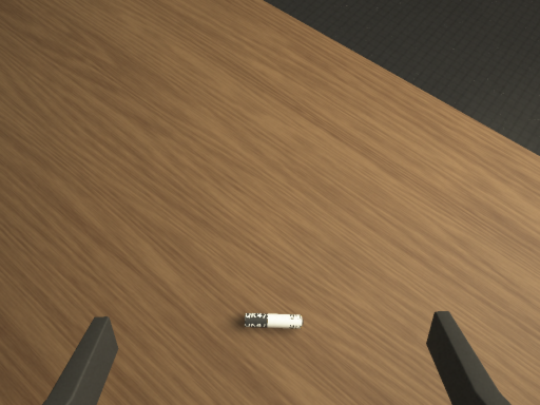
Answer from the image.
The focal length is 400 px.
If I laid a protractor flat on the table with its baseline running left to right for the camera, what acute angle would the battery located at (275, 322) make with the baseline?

Around 2°

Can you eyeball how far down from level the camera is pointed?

Around 63°

